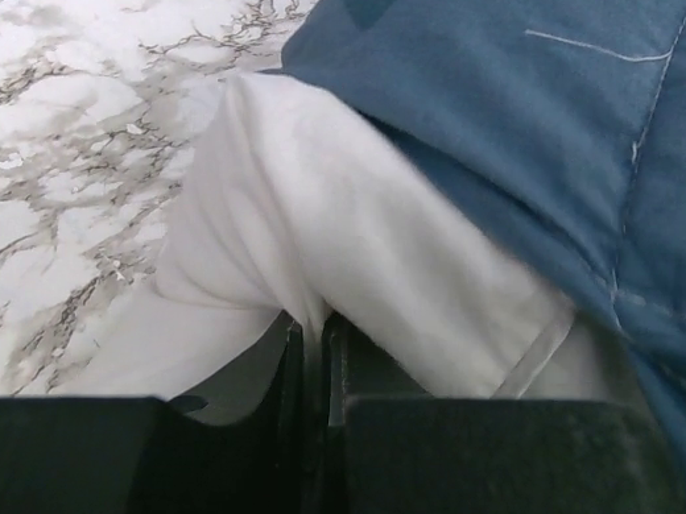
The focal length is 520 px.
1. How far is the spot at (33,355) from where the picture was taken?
30.9 centimetres
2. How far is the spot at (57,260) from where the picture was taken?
33.4 centimetres
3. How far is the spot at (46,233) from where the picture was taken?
33.8 centimetres
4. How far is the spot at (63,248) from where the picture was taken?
33.8 centimetres
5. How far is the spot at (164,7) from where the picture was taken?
44.5 centimetres
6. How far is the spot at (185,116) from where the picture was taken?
41.0 centimetres
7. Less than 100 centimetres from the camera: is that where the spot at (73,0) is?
yes
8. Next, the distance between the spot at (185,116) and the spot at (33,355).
20.7 centimetres
